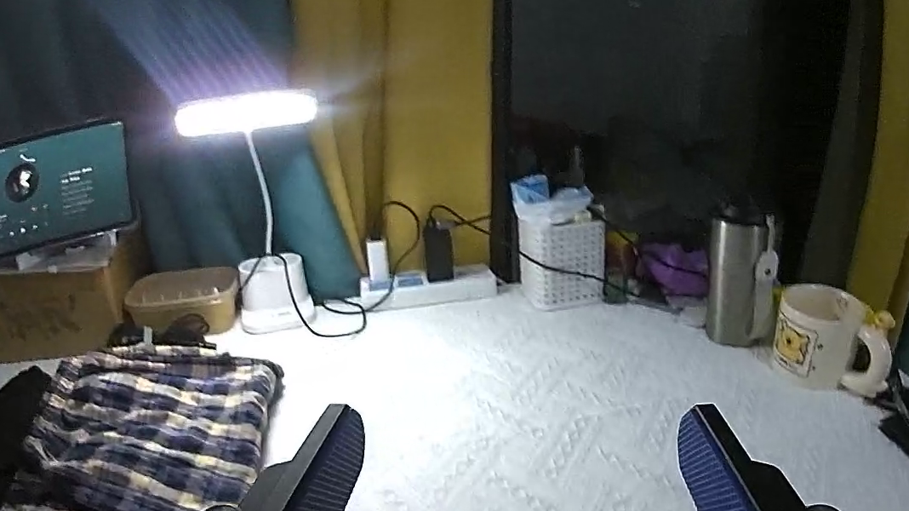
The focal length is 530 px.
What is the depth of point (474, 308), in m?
0.700
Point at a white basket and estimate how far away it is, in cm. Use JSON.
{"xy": [561, 244], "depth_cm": 65.8}
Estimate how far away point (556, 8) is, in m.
0.675
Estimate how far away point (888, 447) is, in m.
0.380
